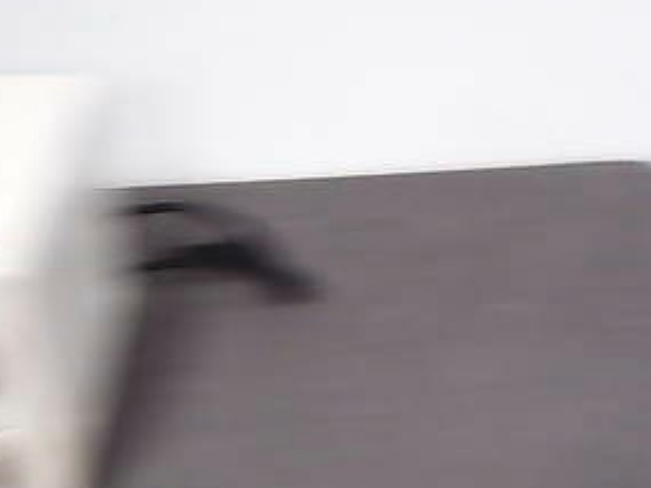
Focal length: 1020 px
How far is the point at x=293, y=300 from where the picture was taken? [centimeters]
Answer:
~81.8 centimeters
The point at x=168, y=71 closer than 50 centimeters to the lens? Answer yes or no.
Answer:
no
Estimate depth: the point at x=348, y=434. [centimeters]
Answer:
~69.7 centimeters
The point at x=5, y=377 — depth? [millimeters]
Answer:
~548 millimeters
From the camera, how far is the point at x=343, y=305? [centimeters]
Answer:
~81.2 centimeters
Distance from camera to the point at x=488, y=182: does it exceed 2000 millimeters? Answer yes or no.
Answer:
no
